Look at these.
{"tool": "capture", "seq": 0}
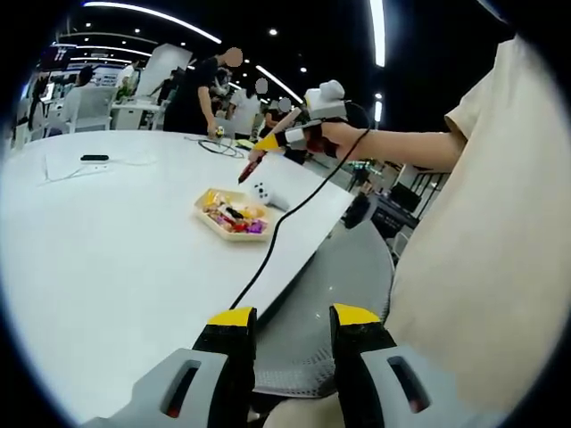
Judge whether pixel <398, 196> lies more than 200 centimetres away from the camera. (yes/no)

yes

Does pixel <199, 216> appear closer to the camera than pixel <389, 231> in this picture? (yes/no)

yes

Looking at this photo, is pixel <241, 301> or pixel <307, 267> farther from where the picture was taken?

Pixel <307, 267> sits farther back.

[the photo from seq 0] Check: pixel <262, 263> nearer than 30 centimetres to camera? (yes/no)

no

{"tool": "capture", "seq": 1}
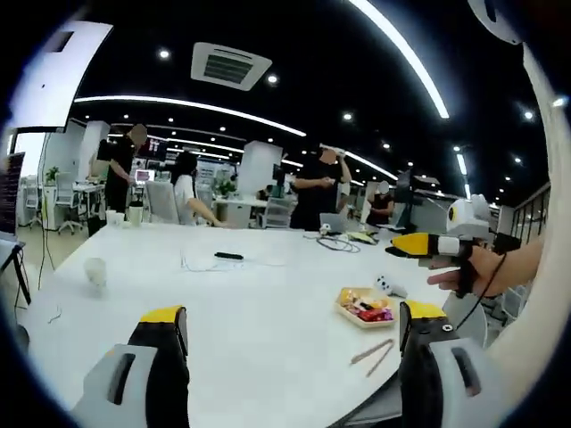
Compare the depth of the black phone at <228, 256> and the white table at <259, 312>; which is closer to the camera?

The white table is nearer the lens.

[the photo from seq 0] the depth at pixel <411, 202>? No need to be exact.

The depth is 296 centimetres.

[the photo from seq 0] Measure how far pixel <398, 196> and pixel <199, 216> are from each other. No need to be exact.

My estimate is 350 centimetres.

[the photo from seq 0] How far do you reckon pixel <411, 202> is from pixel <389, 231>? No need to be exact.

That's roughly 91 centimetres.

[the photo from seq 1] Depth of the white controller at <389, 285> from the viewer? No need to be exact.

Approximately 60 centimetres.

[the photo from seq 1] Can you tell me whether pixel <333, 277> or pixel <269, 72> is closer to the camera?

Pixel <333, 277> sits closer.

